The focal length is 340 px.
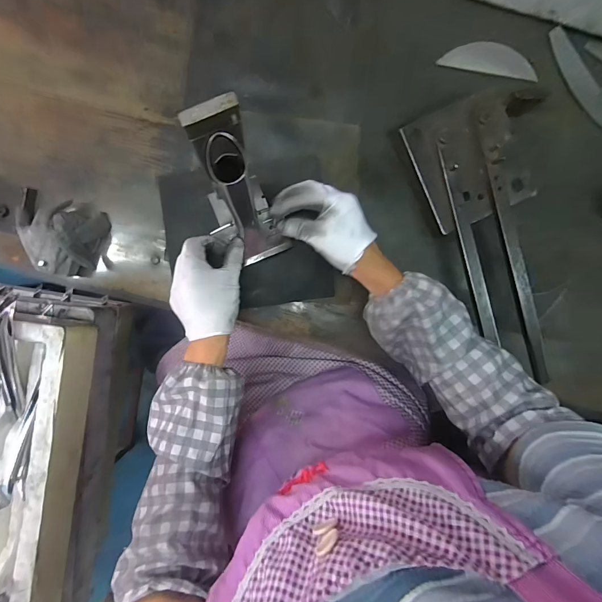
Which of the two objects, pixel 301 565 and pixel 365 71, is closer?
pixel 301 565

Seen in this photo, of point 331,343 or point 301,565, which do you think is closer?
point 301,565

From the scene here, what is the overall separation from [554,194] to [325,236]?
29.6 cm

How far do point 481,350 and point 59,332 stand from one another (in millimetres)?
487

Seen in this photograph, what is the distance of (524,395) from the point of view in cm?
36.0

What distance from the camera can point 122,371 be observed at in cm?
69.0

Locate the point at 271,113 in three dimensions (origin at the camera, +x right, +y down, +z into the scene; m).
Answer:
(-0.040, -0.232, 0.425)

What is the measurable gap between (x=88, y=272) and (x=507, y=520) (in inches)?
19.33

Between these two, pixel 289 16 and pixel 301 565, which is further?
pixel 289 16

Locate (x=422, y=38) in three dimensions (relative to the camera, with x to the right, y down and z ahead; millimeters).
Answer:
(146, -325, 444)

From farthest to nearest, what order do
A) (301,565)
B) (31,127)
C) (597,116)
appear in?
(597,116) > (31,127) > (301,565)

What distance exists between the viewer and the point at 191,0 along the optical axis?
1.354 feet

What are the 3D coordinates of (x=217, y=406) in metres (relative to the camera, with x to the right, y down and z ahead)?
(-0.089, 0.110, 0.346)

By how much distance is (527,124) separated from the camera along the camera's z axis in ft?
1.485

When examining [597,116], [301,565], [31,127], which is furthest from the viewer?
[597,116]

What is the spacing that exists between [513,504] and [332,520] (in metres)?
0.123

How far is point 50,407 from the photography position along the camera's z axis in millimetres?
389

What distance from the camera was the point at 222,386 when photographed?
0.348 meters

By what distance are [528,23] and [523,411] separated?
0.473m

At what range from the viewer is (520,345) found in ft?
1.594

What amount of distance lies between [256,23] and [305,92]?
0.107 meters

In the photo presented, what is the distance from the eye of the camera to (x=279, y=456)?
0.406m

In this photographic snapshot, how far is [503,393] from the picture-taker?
369 mm
